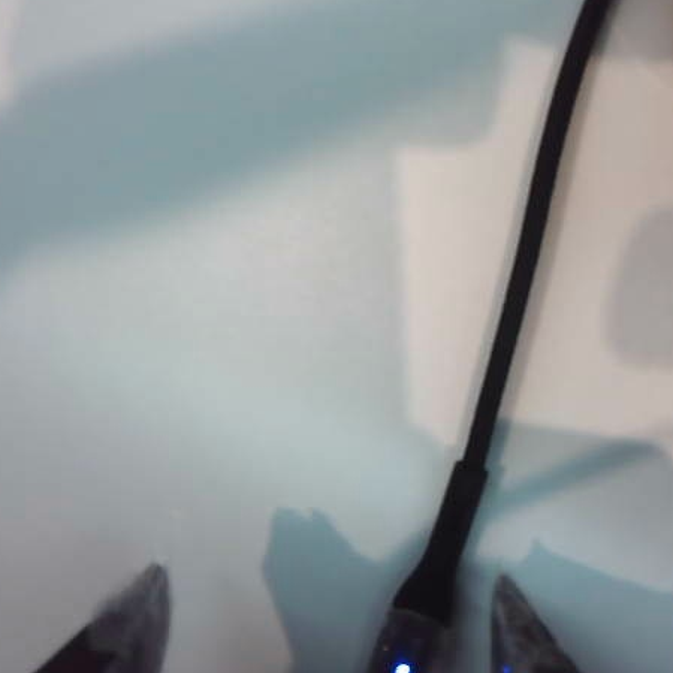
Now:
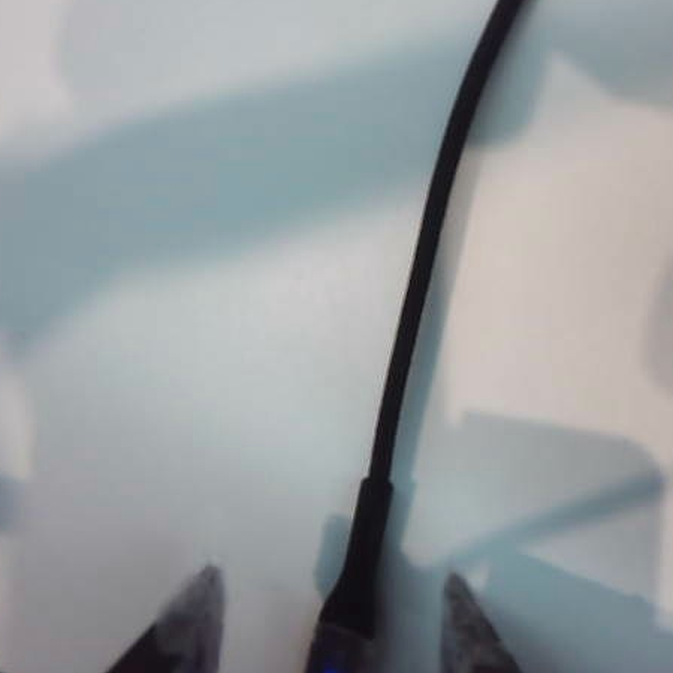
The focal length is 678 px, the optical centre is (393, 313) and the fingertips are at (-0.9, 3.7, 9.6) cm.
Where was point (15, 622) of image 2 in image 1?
out of view
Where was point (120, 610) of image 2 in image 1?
[56, 605]
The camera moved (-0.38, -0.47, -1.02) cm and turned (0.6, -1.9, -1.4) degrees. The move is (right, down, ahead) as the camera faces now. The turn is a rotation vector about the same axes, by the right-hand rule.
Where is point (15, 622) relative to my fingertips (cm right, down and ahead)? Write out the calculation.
Same point in image 1: out of view, so can't triangulate
Depth by eye ≈ 14.1 cm
Right of the camera = (x - centre x) × depth / focal length = (15 - 393) × 14.1 / 678 = -7.9 cm
Down from the camera = (y - centre y) × depth / focal length = (622 - 313) × 14.1 / 678 = 6.4 cm
Offset = (right, down, depth) - fingertips = (-7.9, 6.4, 14.1) - (-0.9, 3.7, 9.6) = (-7.0, 2.7, 4.5) cm
Between the fingers? no
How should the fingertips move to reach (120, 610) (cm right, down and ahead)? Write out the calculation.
Same point in image 1: (56, 605)
Lens distortion: small
Corrected for the turn = (56, 605) rotated by (-0.6, 1.9, 1.4) degrees = (75, 601)
Shift in x = 75 - 120 = -45 px
Pixels from centre = 75 - 393 = -318 px
Depth = (focal length × move right - pixels from centre × move ahead) / shift = (678 × (-0.38) - (-318) × (-1.02)) / (-45) = (-257.64 - 324.36) / (-45) = -582 / (-45) = 12.9 cm
Right of the camera = (x - centre x) × depth / focal length = (120 - 393) × 12.9 / 678 = -5.2 cm
Down from the camera = (y - centre y) × depth / focal length = (610 - 313) × 12.9 / 678 = 5.7 cm
Offset = (right, down, depth) - fingertips = (-5.2, 5.7, 12.9) - (-0.9, 3.7, 9.6) = (-4.3, 2.0, 3.3) cm
Between the fingers? no
